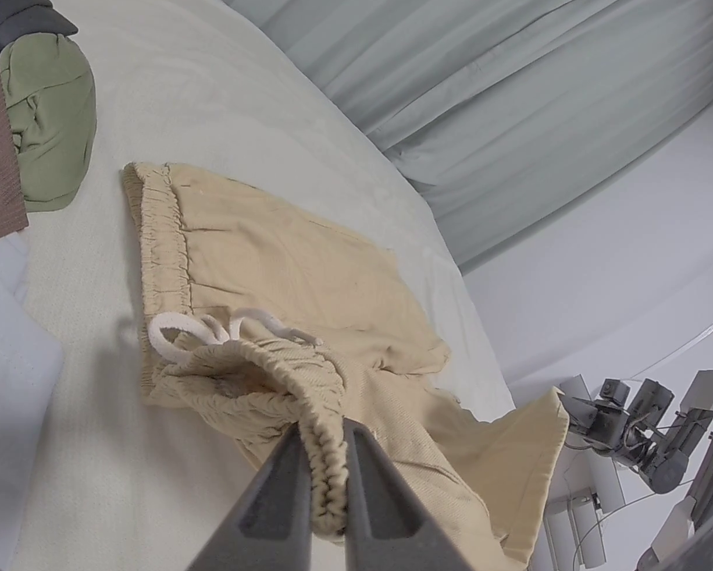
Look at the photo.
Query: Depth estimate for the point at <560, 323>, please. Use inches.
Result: 69.9
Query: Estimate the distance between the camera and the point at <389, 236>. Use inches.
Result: 25.9
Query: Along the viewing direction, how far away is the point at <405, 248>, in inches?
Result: 28.2
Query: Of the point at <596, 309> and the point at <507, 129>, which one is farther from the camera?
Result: point at <596, 309>
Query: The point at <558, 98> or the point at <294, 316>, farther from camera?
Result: point at <558, 98>
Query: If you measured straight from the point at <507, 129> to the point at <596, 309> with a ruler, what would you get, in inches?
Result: 49.0
